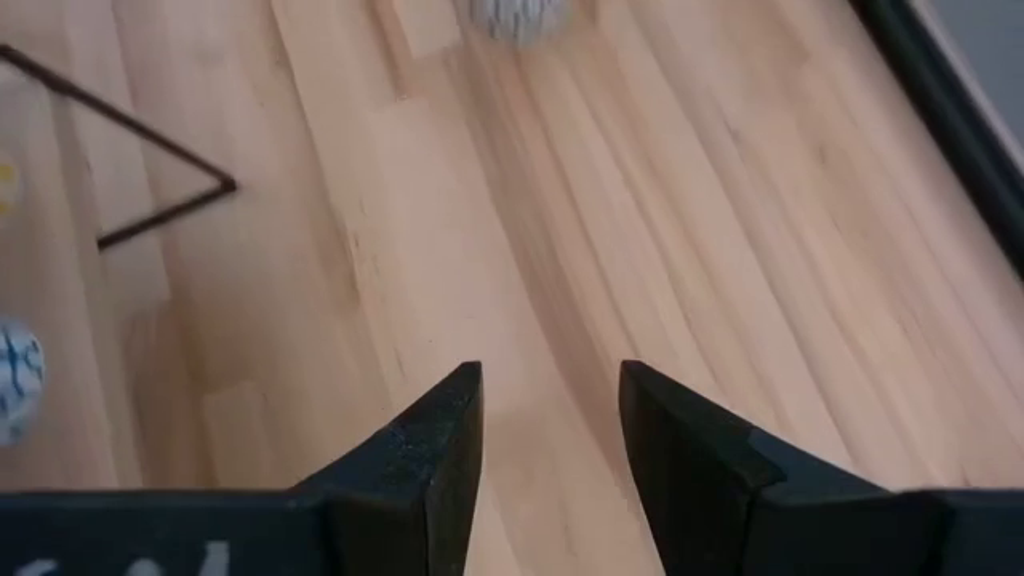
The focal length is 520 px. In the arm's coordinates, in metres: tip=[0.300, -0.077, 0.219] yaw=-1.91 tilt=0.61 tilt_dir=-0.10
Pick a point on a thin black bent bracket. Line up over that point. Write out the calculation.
Thin black bent bracket: at (61, 87)
Where the gripper would land: (585, 405)
Offset right in the image ~ -0.253 m
Offset up in the image ~ 0.152 m
Image right, in the arm's axes = (cos(yaw), sin(yaw)) = (cos(-1.91), sin(-1.91)) = (-0.333, -0.943)
Image up, in the arm's axes = (-sin(yaw), cos(yaw)) = (0.943, -0.333)
Move = offset right * image right + offset up * image up = -0.253 * (-0.333, -0.943) + 0.152 * (0.943, -0.333) = (0.228, 0.188) m
Target = tip + move = (0.300, -0.077) + (0.228, 0.188) = (0.528, 0.111) m
Distance to move = sqrt(0.228**2 + 0.188**2) = 0.296 m
Lined up before the move (within 0.02 m)? 0.296 >= 0.02, so no
